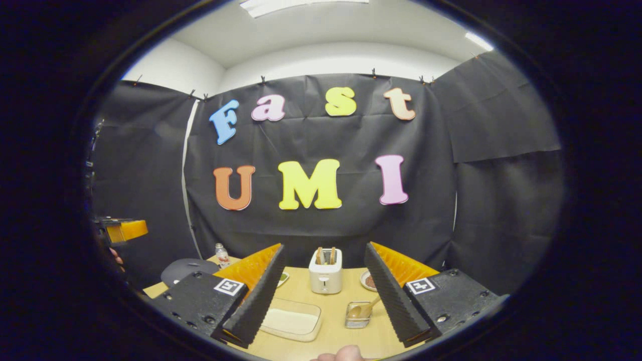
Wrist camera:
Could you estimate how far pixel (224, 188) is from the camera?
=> 35.1 inches
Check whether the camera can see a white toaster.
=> Yes
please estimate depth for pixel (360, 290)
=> 20.3 inches
